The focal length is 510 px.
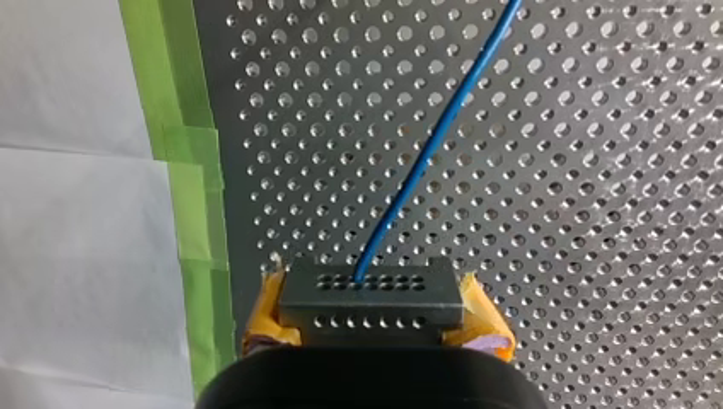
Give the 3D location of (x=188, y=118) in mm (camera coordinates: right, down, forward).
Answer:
(-122, -70, 359)

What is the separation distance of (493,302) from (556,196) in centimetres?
9.4

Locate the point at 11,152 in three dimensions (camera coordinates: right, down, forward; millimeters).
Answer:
(-270, -51, 394)

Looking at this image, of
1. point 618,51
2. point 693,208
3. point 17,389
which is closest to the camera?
point 618,51

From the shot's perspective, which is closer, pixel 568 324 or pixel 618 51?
pixel 618 51

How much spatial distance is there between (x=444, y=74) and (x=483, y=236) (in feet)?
0.386

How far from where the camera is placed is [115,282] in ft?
1.431

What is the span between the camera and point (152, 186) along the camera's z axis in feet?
1.269

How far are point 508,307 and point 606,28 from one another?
20.3cm

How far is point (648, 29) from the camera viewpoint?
0.301m

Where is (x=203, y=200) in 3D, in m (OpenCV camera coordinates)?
(-0.120, -0.014, 0.385)

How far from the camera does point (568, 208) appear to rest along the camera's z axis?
13.82 inches

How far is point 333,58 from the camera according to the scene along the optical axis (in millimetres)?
330

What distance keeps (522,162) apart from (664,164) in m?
0.087

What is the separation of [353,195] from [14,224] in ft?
0.948

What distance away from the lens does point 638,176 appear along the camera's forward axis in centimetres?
33.8

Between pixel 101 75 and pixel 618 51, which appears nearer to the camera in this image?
pixel 618 51

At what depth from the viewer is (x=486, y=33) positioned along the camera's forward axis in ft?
1.024

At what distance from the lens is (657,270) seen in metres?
0.361

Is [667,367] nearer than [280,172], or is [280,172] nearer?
[280,172]

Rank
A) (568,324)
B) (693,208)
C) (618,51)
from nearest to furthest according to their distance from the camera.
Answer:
(618,51) → (693,208) → (568,324)

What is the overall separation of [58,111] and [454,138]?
283 mm

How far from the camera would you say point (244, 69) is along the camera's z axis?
1.115 feet
